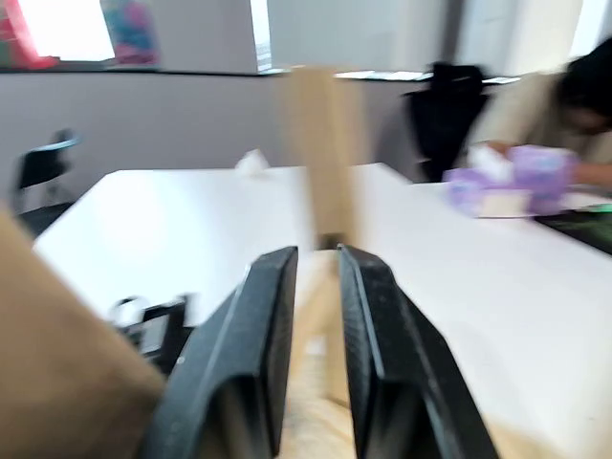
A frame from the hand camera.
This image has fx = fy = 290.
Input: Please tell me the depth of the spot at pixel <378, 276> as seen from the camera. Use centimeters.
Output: 7 cm from the camera.
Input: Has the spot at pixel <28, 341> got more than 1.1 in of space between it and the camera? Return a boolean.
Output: true
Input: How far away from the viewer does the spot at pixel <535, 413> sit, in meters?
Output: Maybe 0.23 m.
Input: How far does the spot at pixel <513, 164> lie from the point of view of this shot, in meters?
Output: It's 0.58 m away.
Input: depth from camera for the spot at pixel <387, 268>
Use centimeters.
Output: Around 7 cm.
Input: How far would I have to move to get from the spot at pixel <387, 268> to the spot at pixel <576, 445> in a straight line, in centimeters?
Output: It's about 26 cm.
